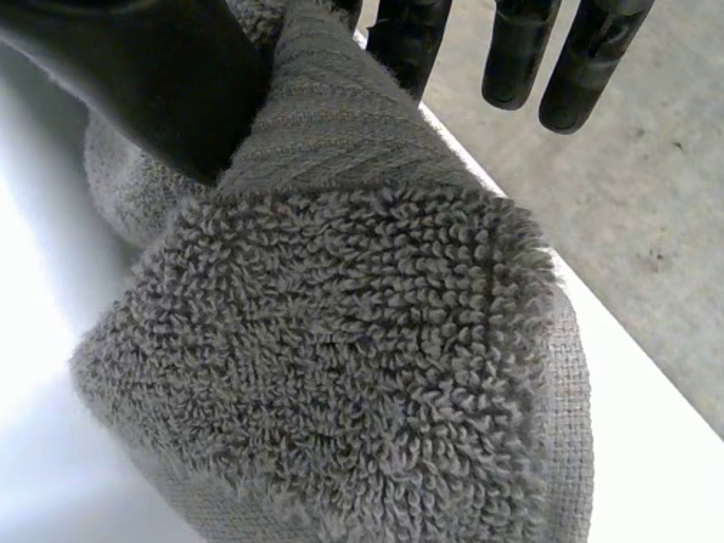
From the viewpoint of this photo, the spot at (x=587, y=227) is 25.2 in away.
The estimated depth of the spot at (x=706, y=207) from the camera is 22.5 in.
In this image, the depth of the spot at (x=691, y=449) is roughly 19.6 in.
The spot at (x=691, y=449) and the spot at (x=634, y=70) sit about 15.1 in from each other.
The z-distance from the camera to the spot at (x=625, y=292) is 24.4 in.
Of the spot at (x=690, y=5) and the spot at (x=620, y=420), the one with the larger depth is the spot at (x=690, y=5).
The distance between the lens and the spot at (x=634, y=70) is 23.8 in.
